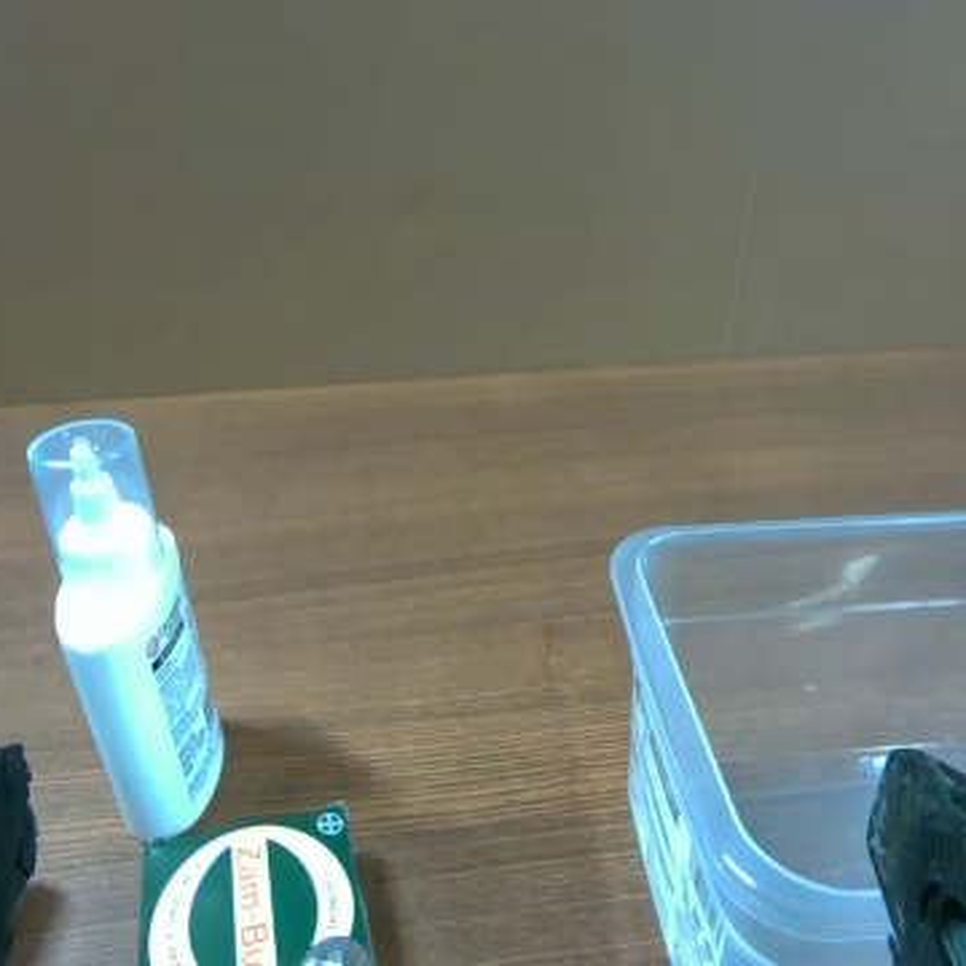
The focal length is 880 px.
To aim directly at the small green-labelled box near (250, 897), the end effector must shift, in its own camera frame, down.
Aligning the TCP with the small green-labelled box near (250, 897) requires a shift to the left.
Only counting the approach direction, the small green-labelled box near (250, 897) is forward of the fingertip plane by 9.5 centimetres.
